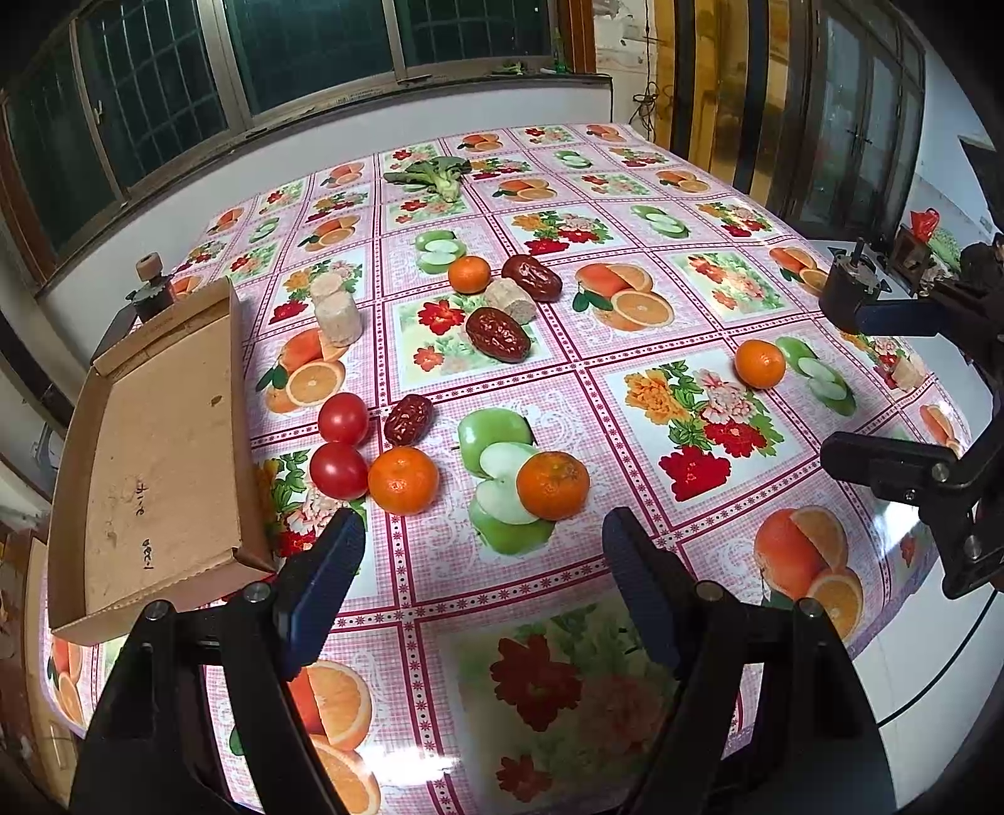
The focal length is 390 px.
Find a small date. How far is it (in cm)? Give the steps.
Position in the image: (409, 419)
Opposite edges: (390, 411), (426, 430)
Apparent size = sqrt((426 - 390)^2 + (430 - 411)^2) = 41 px
True size: about 2.3 cm
Distance = focal length * true size / apparent size = 390 * 2.3 / 41 = 21.9 cm
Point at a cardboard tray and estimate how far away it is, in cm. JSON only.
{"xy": [151, 432], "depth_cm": 23.6}
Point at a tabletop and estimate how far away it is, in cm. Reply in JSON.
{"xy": [627, 351], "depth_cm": 24.4}
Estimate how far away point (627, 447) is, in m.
0.20
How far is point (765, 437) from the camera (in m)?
0.18
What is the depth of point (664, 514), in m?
0.17
